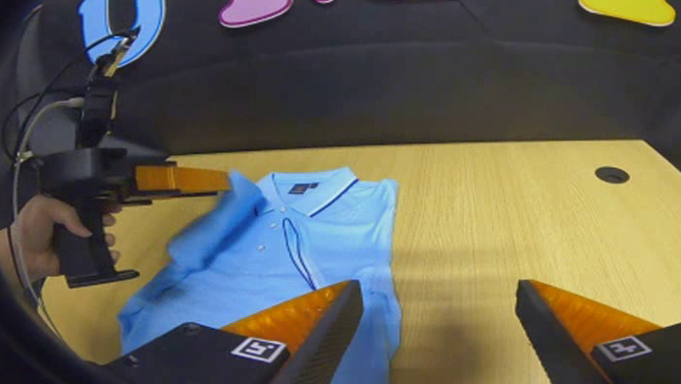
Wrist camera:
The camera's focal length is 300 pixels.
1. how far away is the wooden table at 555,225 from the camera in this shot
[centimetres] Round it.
28 centimetres
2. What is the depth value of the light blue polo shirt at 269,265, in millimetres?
349 millimetres
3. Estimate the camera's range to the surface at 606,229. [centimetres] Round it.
24 centimetres
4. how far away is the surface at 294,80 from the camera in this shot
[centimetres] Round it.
48 centimetres
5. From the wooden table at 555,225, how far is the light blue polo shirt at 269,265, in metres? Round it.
0.35 metres
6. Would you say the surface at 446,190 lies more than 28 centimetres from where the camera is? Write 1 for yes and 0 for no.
1
